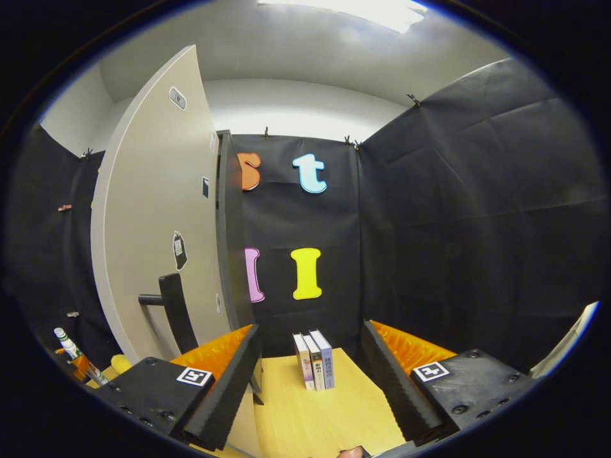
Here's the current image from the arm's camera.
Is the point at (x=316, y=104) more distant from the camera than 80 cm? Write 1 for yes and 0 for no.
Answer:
1
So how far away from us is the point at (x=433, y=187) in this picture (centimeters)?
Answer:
59.3
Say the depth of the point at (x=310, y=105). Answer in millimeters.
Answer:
1139
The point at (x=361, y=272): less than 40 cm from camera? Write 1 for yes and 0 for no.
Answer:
0
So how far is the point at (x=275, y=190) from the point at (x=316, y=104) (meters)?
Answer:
0.813
